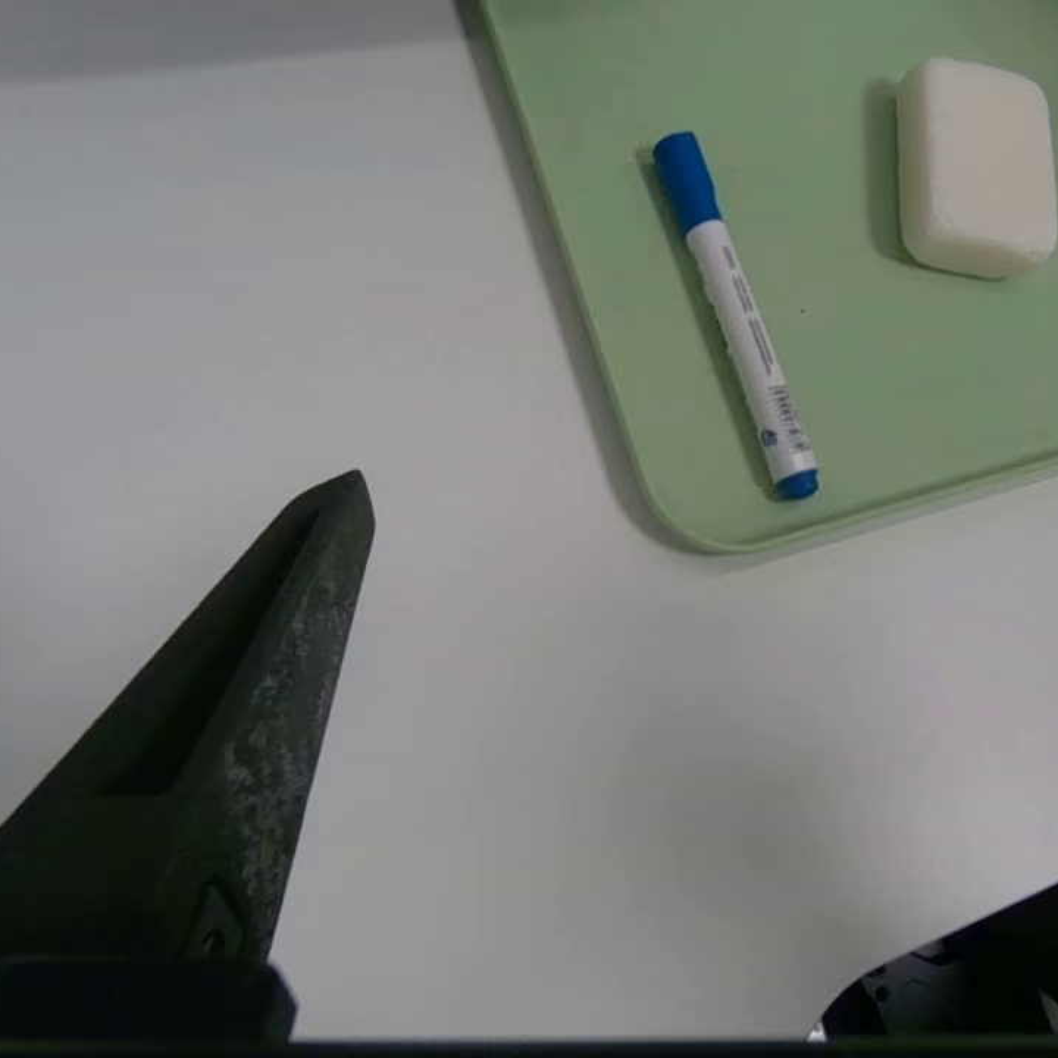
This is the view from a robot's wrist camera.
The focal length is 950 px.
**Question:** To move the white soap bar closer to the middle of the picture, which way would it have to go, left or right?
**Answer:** Left

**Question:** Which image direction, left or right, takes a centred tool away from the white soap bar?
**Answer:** Left

